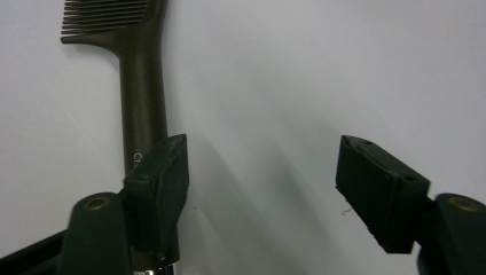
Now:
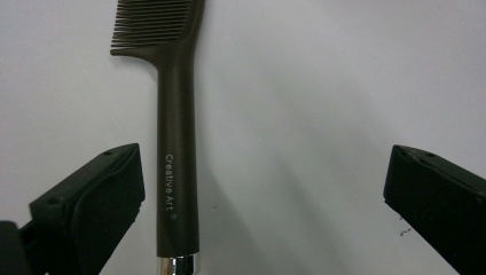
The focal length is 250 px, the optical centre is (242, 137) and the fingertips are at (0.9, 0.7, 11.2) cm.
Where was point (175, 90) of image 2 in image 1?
[140, 79]
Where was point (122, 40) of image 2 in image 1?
[73, 26]
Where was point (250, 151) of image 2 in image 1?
[227, 145]
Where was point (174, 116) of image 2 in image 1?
[141, 109]
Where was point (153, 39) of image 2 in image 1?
[110, 24]
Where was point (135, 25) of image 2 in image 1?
[89, 8]
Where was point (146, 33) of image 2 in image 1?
[101, 17]
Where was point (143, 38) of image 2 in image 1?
[99, 23]
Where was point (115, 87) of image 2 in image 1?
[70, 81]
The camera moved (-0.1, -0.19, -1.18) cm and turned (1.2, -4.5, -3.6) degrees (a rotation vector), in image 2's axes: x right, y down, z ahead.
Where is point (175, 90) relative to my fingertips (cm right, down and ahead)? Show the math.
Same point in image 1: (140, 79)
Lens distortion: small
Corrected for the turn = (140, 79) rotated by (-1.2, 4.5, 3.6) degrees = (166, 81)
Disparity in x = 166 - 175 = -9 px, too small to triangulate
Depth ≈ 12.5 cm
Right of the camera = (x - centre x) * depth / focal length = (175 - 242) * 12.5 / 250 = -3.4 cm
Down from the camera = (y - centre y) * depth / focal length = (90 - 137) * 12.5 / 250 = -2.4 cm
Offset = (right, down, depth) - fingertips = (-3.4, -2.4, 12.5) - (0.9, 0.7, 11.2) = (-4.3, -3.1, 1.3) cm
Would the fingertips close on that exact spot? no
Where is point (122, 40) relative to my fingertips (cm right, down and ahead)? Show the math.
Same point in image 1: (73, 26)
Lens distortion: small
Corrected for the turn = (73, 26) rotated by (-1.2, 4.5, 3.6) degrees = (108, 28)
Disparity in x = 108 - 122 = -14 px
Pixels from centre = 108 - 242 = -134 px
Depth = (focal length * move right - pixels from centre * move ahead) / disparity = (250 * (-0.1) - (-134) * (-1.18)) / (-14) = (-25 - 158.12) / (-14) = -183.12 / (-14) = 13.1 cm
Right of the camera = (x - centre x) * depth / focal length = (122 - 242) * 13.1 / 250 = -6.3 cm
Down from the camera = (y - centre y) * depth / focal length = (40 - 137) * 13.1 / 250 = -5.1 cm
Offset = (right, down, depth) - fingertips = (-6.3, -5.1, 13.1) - (0.9, 0.7, 11.2) = (-7.2, -5.8, 1.9) cm
Would the fingertips close on that exact spot? no
